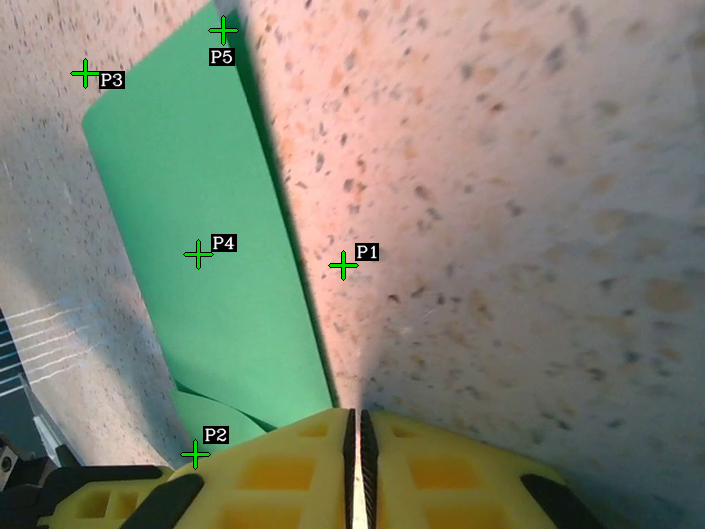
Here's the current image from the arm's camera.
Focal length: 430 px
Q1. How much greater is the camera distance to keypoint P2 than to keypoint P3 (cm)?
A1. 4.0 cm

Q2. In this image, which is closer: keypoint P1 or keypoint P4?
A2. Keypoint P1

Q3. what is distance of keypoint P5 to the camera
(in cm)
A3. 8.5 cm

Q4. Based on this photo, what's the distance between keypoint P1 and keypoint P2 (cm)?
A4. 14.3 cm

